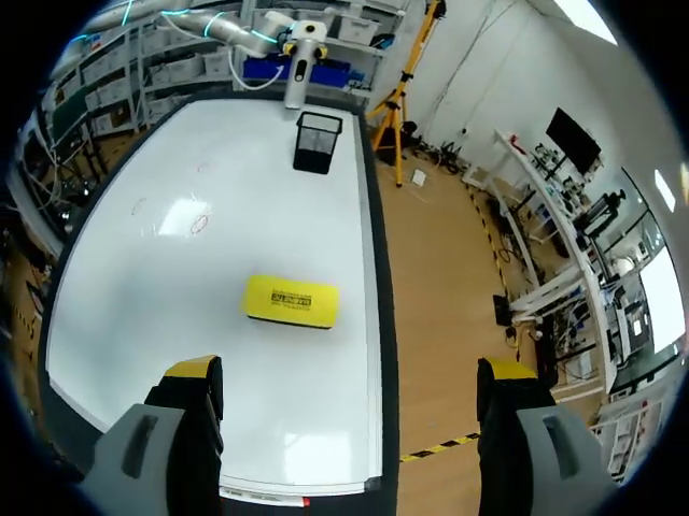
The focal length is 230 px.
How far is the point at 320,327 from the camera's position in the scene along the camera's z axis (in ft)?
0.86

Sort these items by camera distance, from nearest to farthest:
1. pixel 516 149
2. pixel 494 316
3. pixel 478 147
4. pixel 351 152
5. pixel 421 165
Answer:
pixel 351 152, pixel 494 316, pixel 516 149, pixel 421 165, pixel 478 147

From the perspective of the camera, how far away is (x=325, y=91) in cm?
172.5

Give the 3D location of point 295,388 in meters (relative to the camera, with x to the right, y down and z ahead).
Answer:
(-0.062, 0.141, 0.223)

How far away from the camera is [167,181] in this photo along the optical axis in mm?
310

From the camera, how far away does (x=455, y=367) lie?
1126 mm

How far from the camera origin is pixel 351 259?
1.084ft

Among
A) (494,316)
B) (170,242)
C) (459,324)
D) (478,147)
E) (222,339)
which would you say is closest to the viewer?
(222,339)

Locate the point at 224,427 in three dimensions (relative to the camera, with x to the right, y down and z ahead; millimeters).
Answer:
(-139, 182, 173)

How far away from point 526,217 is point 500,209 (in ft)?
2.80

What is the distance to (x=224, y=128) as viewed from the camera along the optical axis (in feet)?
1.41

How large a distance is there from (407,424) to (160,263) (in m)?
1.19

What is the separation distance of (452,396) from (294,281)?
4.074 feet

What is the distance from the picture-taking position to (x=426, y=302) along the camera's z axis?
1297 millimetres

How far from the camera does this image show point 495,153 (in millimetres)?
2358

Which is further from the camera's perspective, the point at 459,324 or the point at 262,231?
the point at 459,324

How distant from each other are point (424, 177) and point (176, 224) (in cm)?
207.4

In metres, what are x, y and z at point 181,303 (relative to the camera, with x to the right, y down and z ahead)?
(-0.215, 0.052, 0.227)

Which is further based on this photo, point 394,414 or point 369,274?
point 369,274

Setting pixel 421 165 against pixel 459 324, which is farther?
pixel 421 165

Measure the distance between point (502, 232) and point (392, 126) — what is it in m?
1.51

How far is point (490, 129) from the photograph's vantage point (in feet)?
6.85

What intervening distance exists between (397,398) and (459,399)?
113.5cm
